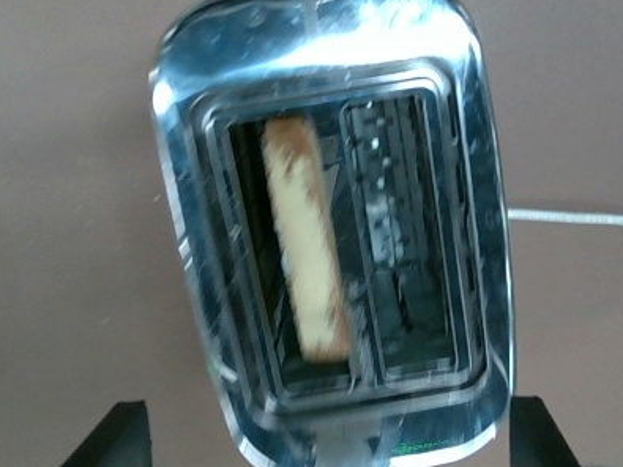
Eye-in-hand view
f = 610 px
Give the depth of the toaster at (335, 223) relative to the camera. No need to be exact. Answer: Maybe 11 in.
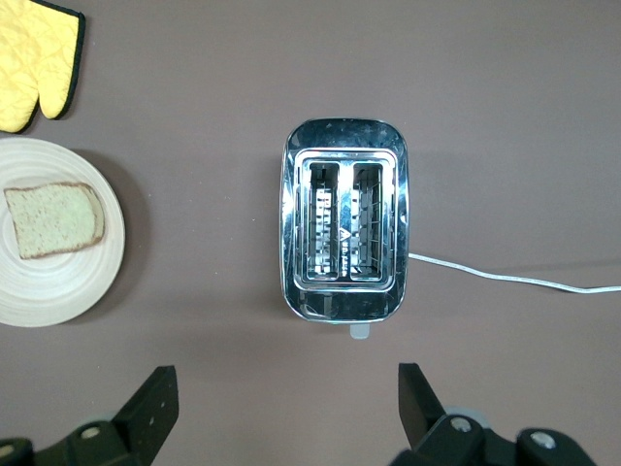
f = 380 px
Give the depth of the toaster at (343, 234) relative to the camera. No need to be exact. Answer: Maybe 18 in.
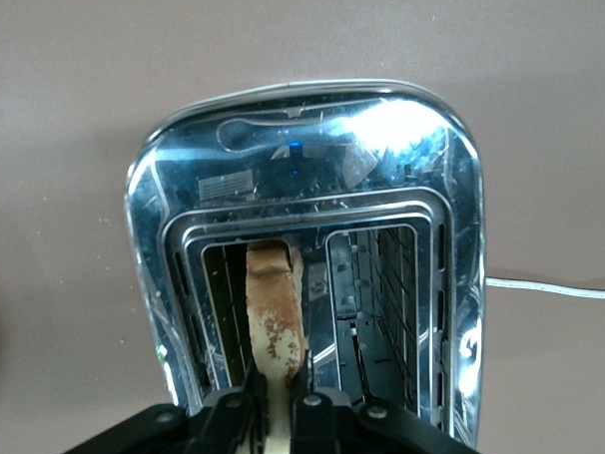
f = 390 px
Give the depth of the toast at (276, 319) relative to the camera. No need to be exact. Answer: Maybe 5 in.
